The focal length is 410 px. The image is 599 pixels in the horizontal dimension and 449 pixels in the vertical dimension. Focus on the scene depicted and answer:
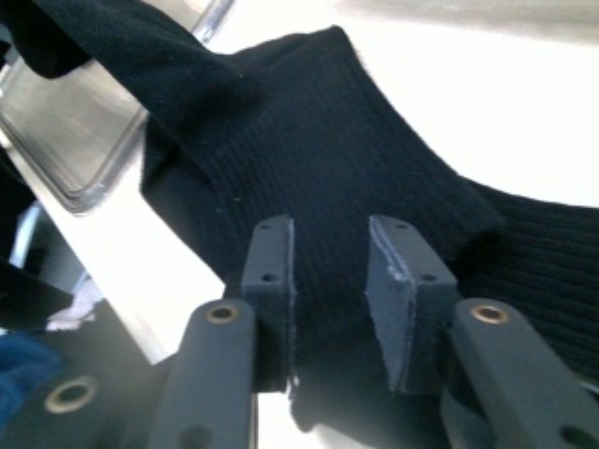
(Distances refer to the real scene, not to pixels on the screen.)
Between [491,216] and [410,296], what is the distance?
0.06m

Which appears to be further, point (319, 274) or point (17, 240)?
point (17, 240)

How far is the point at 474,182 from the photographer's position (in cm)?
12.4

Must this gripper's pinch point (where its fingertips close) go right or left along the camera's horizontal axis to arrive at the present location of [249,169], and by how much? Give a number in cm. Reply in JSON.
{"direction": "left", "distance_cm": 2.9}

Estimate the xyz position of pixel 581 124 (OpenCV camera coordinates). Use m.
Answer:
(0.080, -0.028, 0.115)

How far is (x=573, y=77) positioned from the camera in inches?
4.77

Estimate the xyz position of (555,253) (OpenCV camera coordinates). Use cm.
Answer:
(6.6, 0.7, 10.5)

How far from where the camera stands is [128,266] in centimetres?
20.4

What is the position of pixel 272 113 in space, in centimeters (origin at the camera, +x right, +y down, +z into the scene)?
(-1.2, -4.9, 17.8)

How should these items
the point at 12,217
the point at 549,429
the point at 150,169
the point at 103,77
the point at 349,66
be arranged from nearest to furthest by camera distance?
1. the point at 549,429
2. the point at 349,66
3. the point at 150,169
4. the point at 103,77
5. the point at 12,217

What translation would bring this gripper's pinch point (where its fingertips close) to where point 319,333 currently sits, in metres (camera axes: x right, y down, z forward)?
(-0.002, 0.023, -0.003)

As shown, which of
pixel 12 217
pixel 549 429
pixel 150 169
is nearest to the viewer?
pixel 549 429

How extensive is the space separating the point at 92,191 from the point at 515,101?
22.4 centimetres

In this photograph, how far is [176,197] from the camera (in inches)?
7.50

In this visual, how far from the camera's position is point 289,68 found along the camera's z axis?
18.2 cm

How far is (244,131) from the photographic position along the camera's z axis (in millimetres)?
181

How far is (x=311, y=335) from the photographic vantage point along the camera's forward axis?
0.362 ft

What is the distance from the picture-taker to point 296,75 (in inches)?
7.05

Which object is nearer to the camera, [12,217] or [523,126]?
[523,126]

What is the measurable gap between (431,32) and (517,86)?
43 mm

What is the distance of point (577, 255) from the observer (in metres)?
0.10

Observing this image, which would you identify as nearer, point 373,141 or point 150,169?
point 373,141

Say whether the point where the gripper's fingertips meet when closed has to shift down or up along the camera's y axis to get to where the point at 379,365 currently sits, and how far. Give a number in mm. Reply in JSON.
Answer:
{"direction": "down", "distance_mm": 28}

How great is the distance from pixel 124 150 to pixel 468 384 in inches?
9.14

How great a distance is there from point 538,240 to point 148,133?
0.18m

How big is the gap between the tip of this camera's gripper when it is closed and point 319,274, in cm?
1.5

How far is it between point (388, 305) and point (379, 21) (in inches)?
5.34
